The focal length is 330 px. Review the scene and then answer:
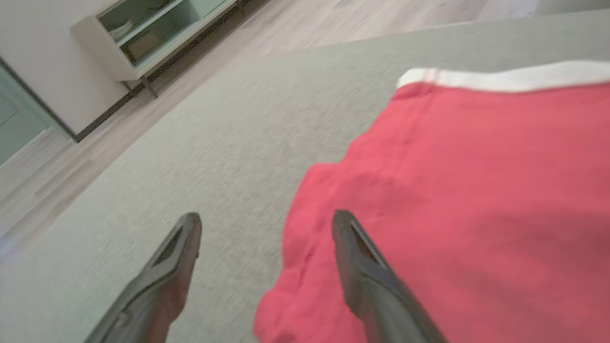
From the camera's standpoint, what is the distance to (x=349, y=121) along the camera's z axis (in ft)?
0.806

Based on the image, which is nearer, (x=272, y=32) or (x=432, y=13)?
(x=432, y=13)

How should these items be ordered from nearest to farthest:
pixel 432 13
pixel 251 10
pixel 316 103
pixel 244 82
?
pixel 316 103
pixel 244 82
pixel 432 13
pixel 251 10

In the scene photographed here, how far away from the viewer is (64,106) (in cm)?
170.2

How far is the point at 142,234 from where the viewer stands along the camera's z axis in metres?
0.250

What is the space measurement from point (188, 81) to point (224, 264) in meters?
1.764

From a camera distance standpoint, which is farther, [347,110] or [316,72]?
[316,72]

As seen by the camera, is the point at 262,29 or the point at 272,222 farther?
the point at 262,29

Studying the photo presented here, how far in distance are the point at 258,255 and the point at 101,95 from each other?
82.65 inches

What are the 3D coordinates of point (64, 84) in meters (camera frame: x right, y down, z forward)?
(-1.343, -0.497, 1.689)

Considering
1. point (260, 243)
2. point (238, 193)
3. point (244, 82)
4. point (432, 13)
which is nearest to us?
point (260, 243)

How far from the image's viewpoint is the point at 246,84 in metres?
0.402

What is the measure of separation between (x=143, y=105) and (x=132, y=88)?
0.233m

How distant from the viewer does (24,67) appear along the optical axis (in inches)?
60.59

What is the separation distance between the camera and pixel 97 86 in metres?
1.820

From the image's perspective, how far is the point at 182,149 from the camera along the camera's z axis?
334 mm

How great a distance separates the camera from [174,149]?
1.129 feet

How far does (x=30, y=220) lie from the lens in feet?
4.324

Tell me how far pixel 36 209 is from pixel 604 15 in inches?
73.84

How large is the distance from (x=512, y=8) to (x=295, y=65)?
0.940 metres

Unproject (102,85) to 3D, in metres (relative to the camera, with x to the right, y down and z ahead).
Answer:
(-1.207, -0.523, 1.836)

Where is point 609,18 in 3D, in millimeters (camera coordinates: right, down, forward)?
(205, -103, 242)

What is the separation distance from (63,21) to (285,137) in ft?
6.709
